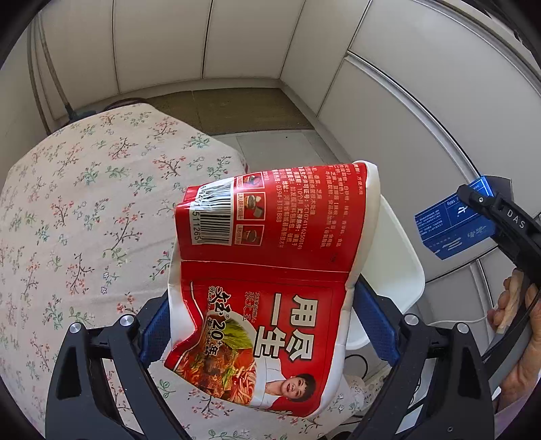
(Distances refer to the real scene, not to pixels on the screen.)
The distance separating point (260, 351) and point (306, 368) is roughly 2.3 cm.
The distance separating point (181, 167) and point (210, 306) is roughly 25.1 cm.
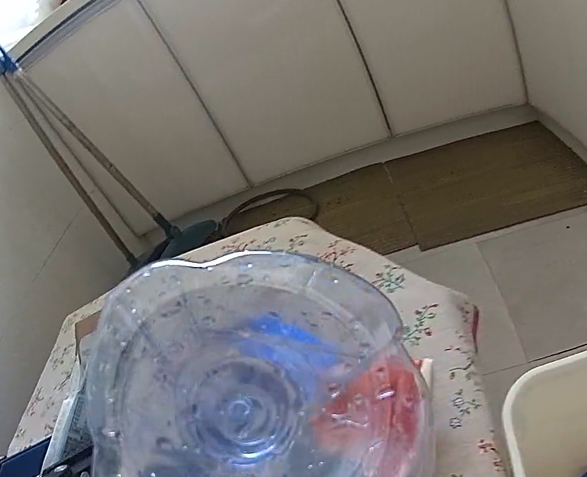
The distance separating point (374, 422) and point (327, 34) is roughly 98.5 cm.
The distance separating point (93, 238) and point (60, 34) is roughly 55.3 cm.
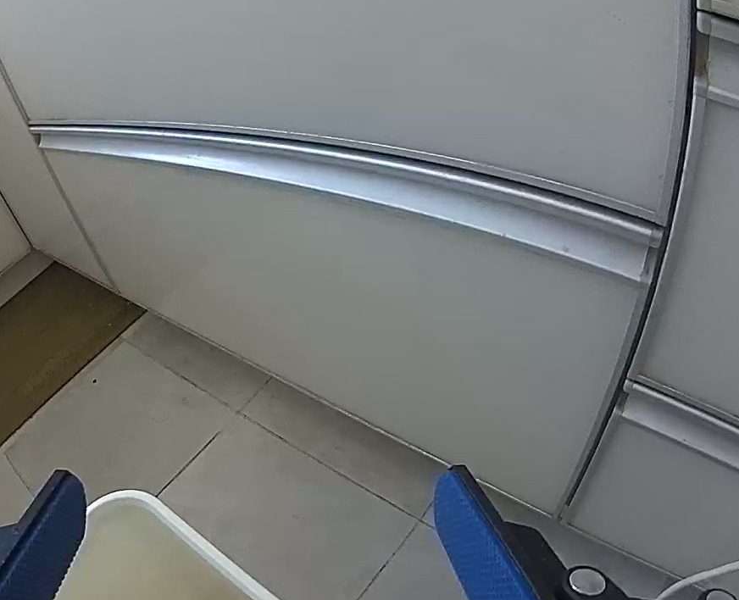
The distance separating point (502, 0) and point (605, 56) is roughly 5.2 cm.
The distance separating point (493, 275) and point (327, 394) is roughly 30.2 cm.
